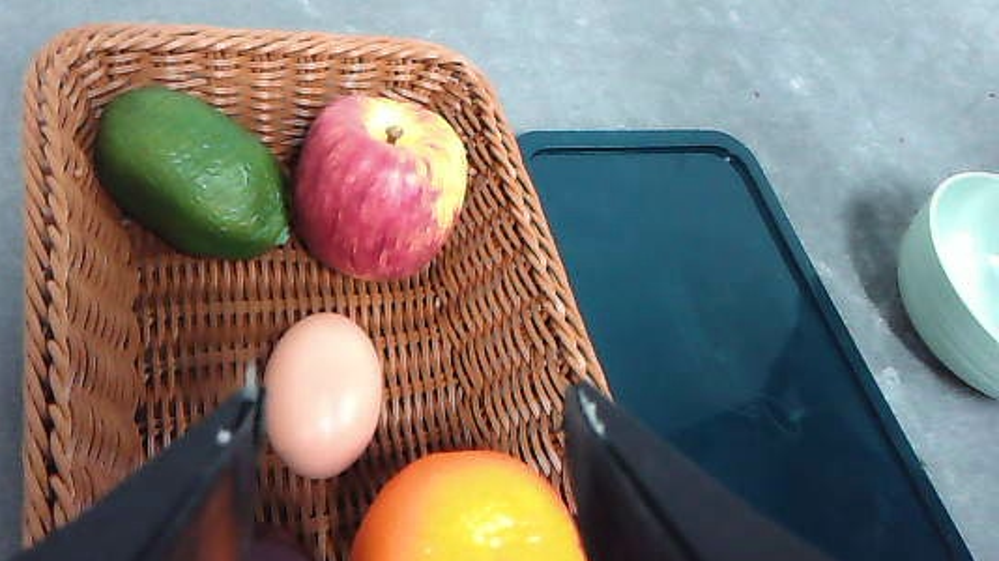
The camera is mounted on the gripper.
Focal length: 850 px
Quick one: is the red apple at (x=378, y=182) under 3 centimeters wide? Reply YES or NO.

NO.

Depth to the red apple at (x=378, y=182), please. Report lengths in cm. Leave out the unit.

32.4

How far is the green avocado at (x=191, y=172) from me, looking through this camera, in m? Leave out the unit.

0.322

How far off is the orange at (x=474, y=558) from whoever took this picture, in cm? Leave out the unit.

26.0

